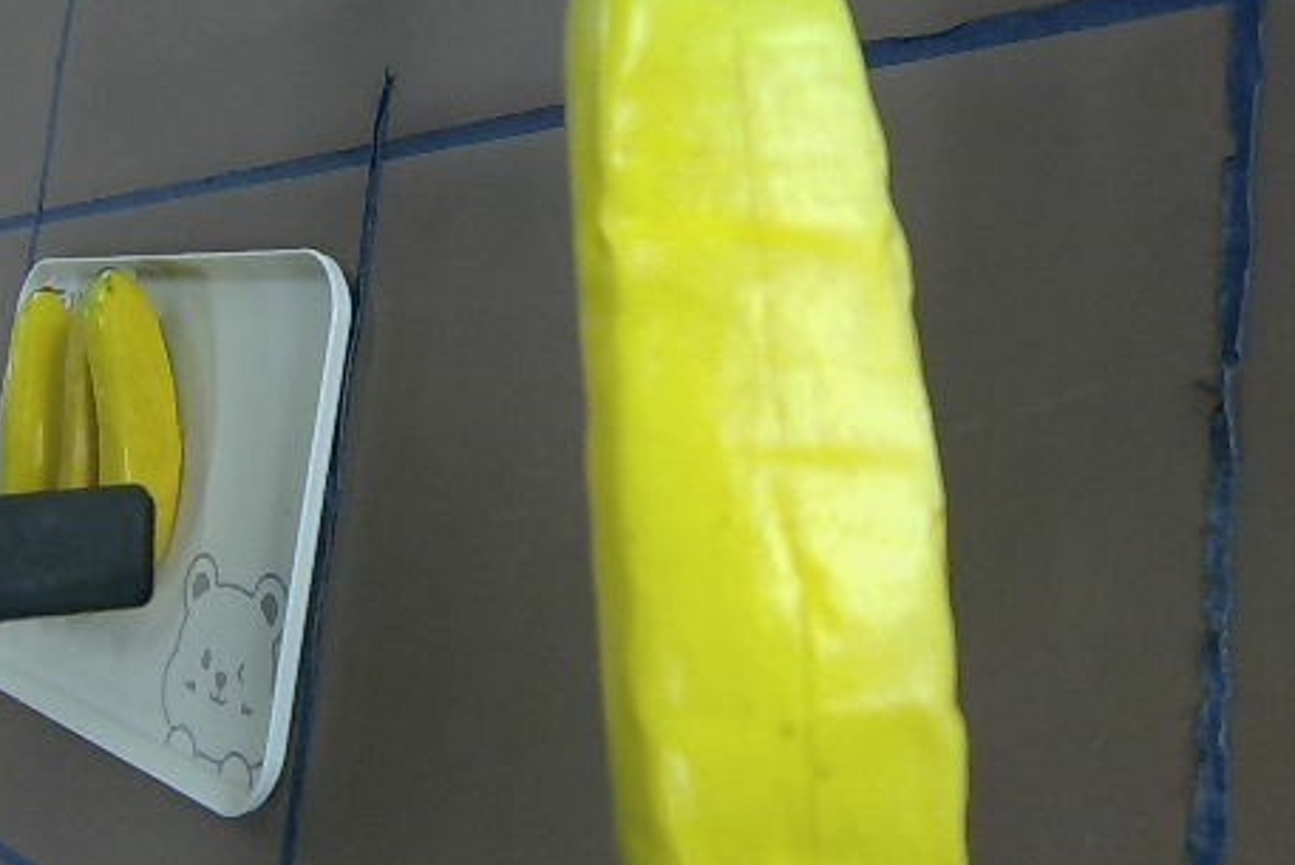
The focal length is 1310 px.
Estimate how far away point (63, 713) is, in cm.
74.3
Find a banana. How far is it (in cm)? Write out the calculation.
Position in the image: (777, 642)
Edge pixels: (589, 447), (927, 418)
Size in pixels = √((927 - 589)² + (447 - 418)²) = 339 px
Physical size ≈ 3.1 cm
Depth = focal length · physical size / size in pixels = 1310 · 3.1 / 339 = 12.0 cm
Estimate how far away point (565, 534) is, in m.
0.50
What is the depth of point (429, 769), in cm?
53.1
